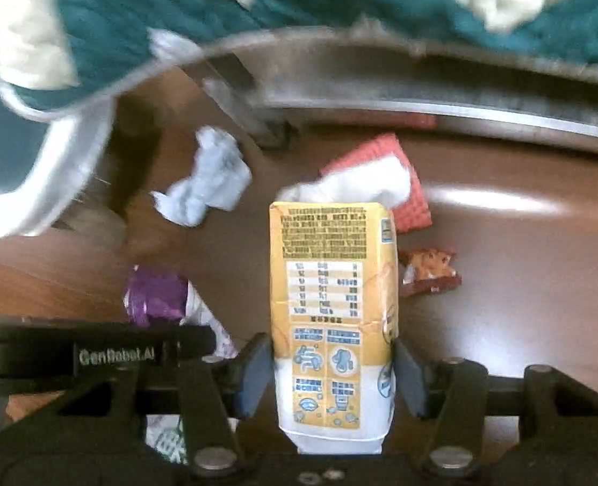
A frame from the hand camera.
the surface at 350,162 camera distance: 39.7 cm
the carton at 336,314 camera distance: 12.8 cm
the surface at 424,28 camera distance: 17.9 cm
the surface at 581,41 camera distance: 14.5 cm
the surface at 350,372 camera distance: 12.6 cm
